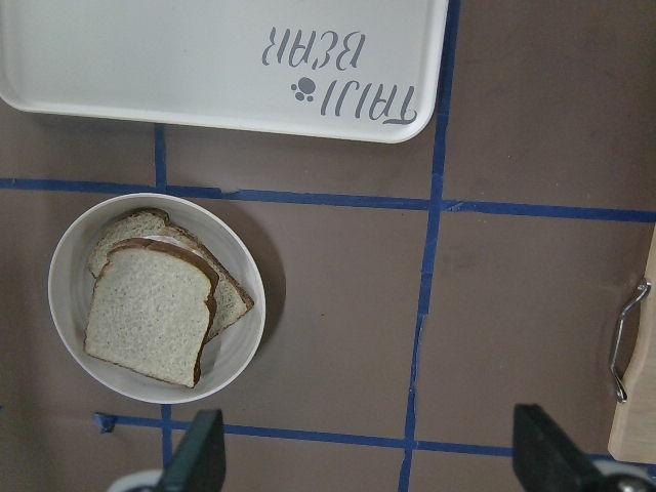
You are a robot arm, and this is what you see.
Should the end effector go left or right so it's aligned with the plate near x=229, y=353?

Left

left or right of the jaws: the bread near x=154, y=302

Left

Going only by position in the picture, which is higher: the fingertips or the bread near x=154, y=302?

The bread near x=154, y=302

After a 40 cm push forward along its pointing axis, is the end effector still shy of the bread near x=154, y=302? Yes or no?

No

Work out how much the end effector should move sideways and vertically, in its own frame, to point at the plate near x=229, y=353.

10.9 cm left; 7.6 cm down

